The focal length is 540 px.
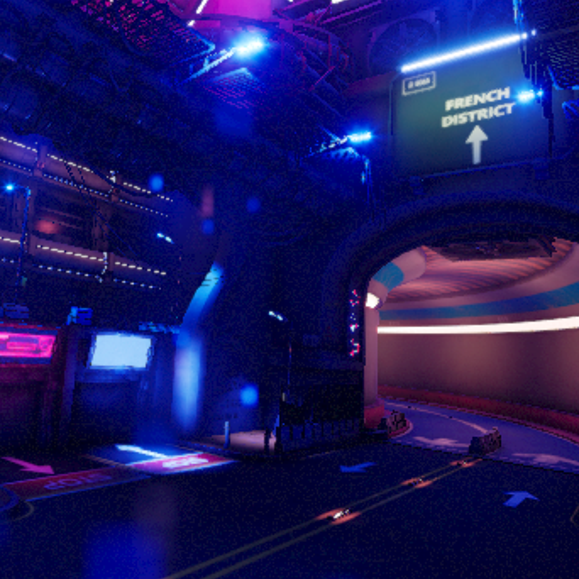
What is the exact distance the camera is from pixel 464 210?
28.9m

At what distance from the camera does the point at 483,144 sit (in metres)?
25.6

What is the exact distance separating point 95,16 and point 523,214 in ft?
70.8

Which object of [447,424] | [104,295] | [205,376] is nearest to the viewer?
[205,376]

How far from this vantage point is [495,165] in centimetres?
2510

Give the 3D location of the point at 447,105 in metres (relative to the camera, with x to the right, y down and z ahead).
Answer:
(7.10, -8.57, 26.60)

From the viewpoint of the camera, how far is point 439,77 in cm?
2697

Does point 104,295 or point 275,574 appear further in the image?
point 104,295

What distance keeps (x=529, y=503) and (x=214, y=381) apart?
13.3m

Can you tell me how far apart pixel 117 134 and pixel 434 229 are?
18116mm

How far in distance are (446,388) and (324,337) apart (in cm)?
3701

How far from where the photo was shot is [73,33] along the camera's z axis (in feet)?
43.8

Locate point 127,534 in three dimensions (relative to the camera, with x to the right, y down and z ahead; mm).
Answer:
(-3716, 5563, 12026)

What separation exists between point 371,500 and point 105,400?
1212cm

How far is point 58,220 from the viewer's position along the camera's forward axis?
27.5 metres

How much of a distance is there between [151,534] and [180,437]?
12182mm

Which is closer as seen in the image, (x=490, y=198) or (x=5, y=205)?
(x=5, y=205)

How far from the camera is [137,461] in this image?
19545mm

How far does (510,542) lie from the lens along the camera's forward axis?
15.0 meters

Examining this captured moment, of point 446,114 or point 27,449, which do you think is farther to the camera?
point 446,114

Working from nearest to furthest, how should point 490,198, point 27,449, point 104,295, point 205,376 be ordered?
point 27,449, point 205,376, point 490,198, point 104,295

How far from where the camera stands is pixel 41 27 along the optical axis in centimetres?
1262

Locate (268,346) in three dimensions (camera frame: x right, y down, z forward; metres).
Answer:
(-1.35, 3.11, 30.24)
